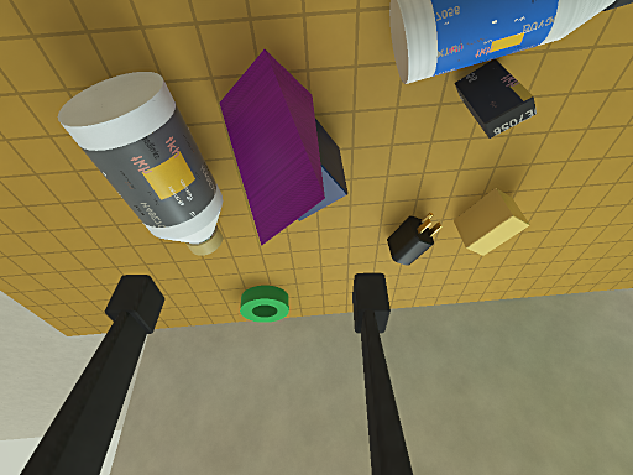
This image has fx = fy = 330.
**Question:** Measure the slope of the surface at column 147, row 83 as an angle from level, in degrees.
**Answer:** 90°

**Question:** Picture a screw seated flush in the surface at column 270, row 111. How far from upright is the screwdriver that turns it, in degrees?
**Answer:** 68°

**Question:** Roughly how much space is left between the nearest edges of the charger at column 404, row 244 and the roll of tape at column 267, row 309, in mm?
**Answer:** 148 mm

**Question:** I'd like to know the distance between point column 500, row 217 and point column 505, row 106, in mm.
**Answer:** 129 mm

